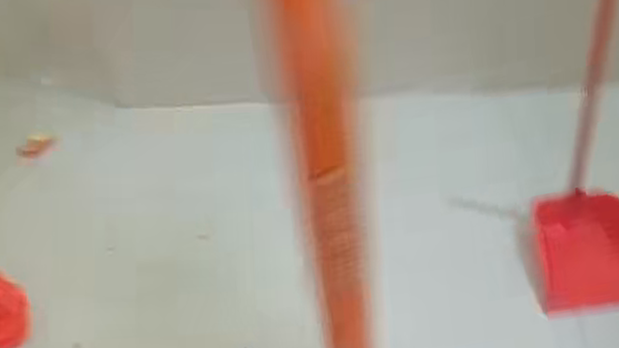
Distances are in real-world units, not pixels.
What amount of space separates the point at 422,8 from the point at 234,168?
1.710 feet

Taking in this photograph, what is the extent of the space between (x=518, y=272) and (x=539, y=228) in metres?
0.160

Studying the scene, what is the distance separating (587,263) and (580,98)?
36.4 cm

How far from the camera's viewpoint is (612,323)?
1482 millimetres

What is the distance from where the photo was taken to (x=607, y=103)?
58.54 inches

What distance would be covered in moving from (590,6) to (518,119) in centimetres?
31.9

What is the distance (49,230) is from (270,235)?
2.244 feet

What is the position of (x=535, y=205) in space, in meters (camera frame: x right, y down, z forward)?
(0.509, 0.071, 1.629)

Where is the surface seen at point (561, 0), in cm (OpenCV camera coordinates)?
(51.0, -35.1, 147.0)

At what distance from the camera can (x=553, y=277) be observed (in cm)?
163.7

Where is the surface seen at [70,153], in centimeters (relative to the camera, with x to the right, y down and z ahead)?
(-61.3, -5.1, 196.2)

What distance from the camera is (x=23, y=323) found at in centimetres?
167.4

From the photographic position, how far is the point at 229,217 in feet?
5.165

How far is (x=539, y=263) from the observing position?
1640 mm

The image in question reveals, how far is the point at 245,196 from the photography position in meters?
1.548

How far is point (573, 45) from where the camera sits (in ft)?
4.914

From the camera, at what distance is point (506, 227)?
156.2 cm

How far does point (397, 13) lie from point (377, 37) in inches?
2.61
